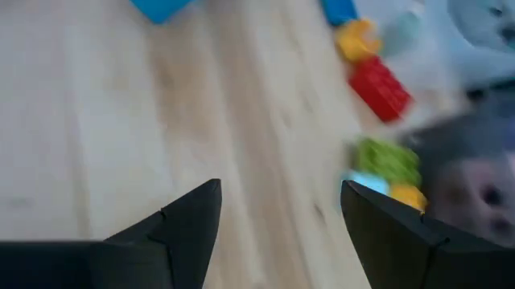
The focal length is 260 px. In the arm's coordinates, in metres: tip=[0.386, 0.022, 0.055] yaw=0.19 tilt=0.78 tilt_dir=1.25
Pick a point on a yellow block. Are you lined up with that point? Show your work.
Yellow block: at (358, 42)
Spot straight below the gripper: (227, 202)
Error right in the image ≈ 0.116 m
Error up in the image ≈ 0.148 m
Image right, in the arm's axes = (cos(yaw), sin(yaw)) = (cos(0.19), sin(0.19)) = (0.982, 0.189)
Image up, in the arm's axes = (-sin(yaw), cos(yaw)) = (-0.189, 0.982)
Move = error right × image right + error up × image up = 0.116 × (0.982, 0.189) + 0.148 × (-0.189, 0.982) = (0.086, 0.167) m
Goal = tip + move = (0.386, 0.022) + (0.086, 0.167) = (0.472, 0.189) m
Length of the move = √(0.086² + 0.167²) = 0.188 m
Lined up (within 0.02 m)? 0.188 ≥ 0.02, so no
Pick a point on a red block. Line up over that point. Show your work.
Red block: at (374, 83)
Spot straight below the gripper: (227, 202)
Error right in the image ≈ 0.134 m
Error up in the image ≈ 0.112 m
Image right, in the arm's axes = (cos(yaw), sin(yaw)) = (cos(0.19), sin(0.19)) = (0.982, 0.189)
Image up, in the arm's axes = (-sin(yaw), cos(yaw)) = (-0.189, 0.982)
Move = error right × image right + error up × image up = 0.134 × (0.982, 0.189) + 0.112 × (-0.189, 0.982) = (0.110, 0.135) m
Goal = tip + move = (0.386, 0.022) + (0.110, 0.135) = (0.496, 0.157) m
Length of the move = √(0.110² + 0.135²) = 0.174 m
Lined up before moving (within 0.02 m)? 0.174 ≥ 0.02, so no
